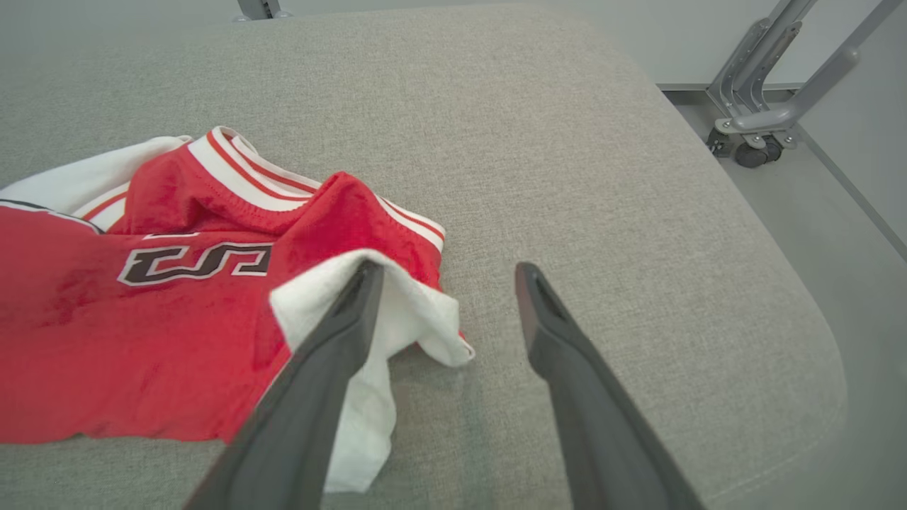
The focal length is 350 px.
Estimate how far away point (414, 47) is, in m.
0.315
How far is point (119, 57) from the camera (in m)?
0.296
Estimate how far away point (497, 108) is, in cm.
27.5
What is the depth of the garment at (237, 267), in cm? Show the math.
Real size: about 14.2 cm
Endpoints: (212, 439), (255, 151)
Size in the image = sqrt((255 - 212)^2 + (439 - 151)^2) = 291 px
Depth = focal length * real size / size in the image = 350 * 14.2 / 291 = 17.1 cm
